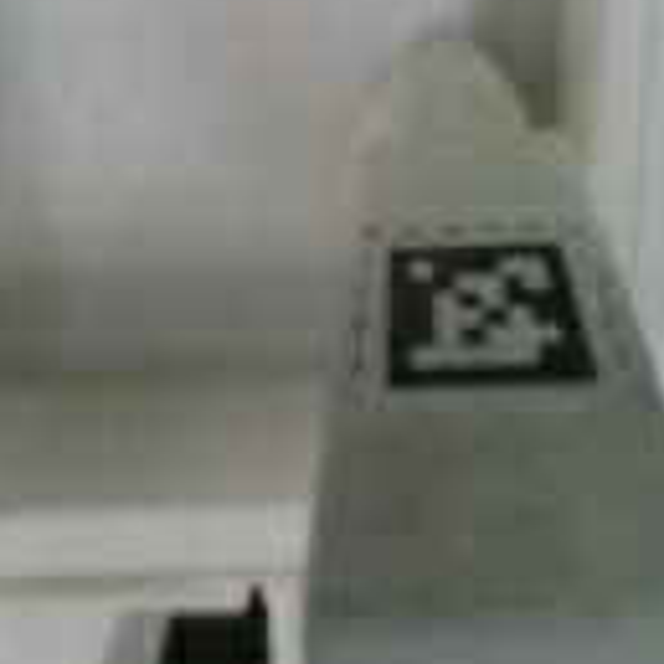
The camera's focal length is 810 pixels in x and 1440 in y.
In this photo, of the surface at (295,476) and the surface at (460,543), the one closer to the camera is the surface at (460,543).
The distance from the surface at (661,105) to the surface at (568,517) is 6.2 cm.
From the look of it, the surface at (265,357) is 15.1 cm from the camera.
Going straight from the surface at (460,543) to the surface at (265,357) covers 9.1 cm.
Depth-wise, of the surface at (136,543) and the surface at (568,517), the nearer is the surface at (568,517).
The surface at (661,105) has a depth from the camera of 11.2 cm.
